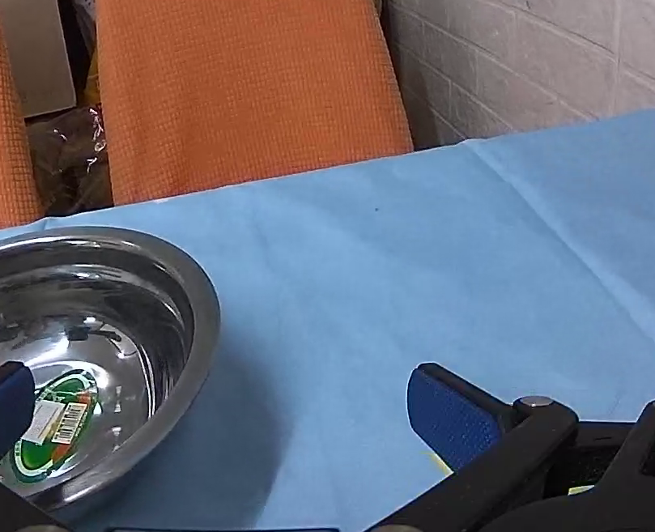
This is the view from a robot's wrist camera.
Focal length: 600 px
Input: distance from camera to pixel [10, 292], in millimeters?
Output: 216mm
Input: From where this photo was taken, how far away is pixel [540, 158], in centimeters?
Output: 33.9cm
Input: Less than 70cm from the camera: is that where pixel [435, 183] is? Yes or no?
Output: yes
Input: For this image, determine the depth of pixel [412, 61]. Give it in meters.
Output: 1.019m
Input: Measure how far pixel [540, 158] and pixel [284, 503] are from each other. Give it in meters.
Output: 0.253m
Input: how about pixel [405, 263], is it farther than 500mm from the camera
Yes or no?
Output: no
